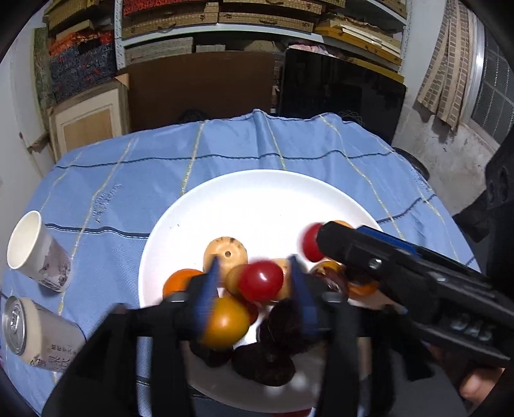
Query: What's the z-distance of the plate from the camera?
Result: About 9.4 inches.
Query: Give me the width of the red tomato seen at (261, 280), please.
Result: About 1.1 inches.
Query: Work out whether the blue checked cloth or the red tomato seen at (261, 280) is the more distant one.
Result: The blue checked cloth.
